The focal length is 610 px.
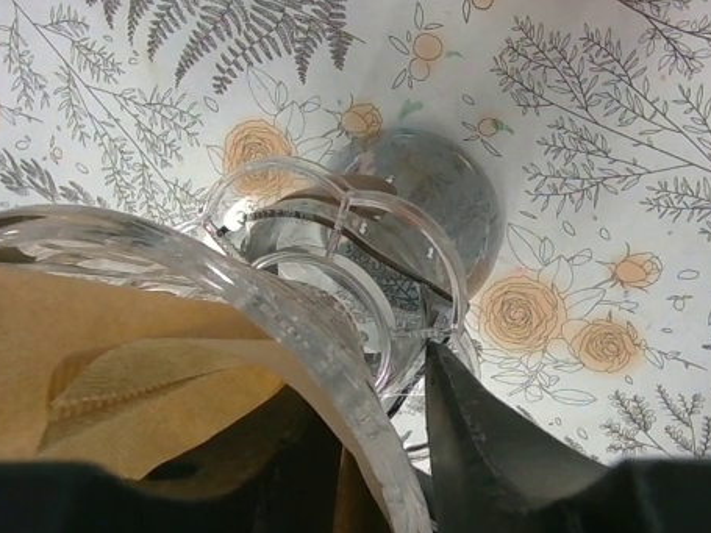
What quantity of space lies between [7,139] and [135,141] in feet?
0.277

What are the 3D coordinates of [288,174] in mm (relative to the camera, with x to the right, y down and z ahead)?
(-32, -44, 296)

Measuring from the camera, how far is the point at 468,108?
0.266 meters

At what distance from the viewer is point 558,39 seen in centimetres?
24.7

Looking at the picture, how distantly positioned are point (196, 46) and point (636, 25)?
0.197 m

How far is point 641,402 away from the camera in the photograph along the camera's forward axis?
28.1 cm

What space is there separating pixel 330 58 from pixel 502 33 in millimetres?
77

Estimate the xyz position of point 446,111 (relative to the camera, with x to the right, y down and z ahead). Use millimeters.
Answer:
(40, -68, 270)

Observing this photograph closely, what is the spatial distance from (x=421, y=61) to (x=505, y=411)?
20.4 cm

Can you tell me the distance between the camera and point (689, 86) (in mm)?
236

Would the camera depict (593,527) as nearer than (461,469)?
Yes

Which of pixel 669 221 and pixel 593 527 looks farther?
pixel 669 221

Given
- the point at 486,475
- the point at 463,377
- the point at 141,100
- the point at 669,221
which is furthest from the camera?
the point at 141,100

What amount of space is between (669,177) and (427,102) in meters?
0.108

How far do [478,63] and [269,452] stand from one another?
21.9cm

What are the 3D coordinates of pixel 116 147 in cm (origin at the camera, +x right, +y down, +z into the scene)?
(-12.5, -6.2, 33.0)

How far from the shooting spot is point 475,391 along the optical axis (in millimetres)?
108

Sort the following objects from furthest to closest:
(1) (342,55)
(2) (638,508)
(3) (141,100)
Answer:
1. (3) (141,100)
2. (1) (342,55)
3. (2) (638,508)

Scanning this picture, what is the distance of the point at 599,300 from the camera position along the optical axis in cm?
27.3

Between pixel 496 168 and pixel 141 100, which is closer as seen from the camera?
pixel 496 168

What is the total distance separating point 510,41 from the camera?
253 millimetres

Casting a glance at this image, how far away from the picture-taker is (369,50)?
10.73 inches

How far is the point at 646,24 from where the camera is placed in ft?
0.770
